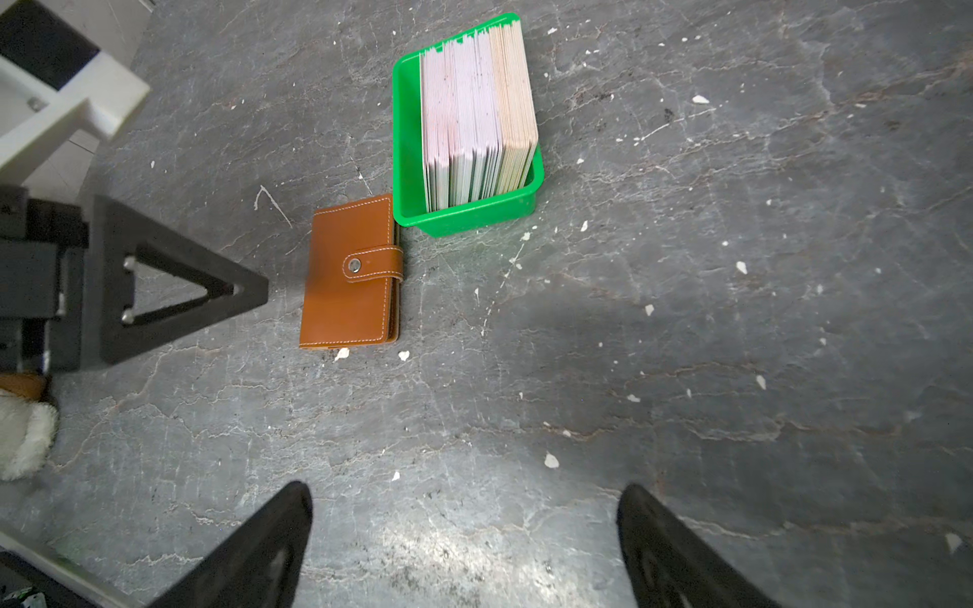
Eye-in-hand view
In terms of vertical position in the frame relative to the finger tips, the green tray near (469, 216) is further up.
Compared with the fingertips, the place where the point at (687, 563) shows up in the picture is lower.
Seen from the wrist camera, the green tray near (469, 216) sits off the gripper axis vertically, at 3.7 centimetres up.
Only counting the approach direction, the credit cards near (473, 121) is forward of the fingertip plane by 16.3 centimetres.
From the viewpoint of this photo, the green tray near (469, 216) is 21.9 centimetres away.
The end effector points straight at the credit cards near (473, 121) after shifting 0.8 centimetres right and 8.8 centimetres up.
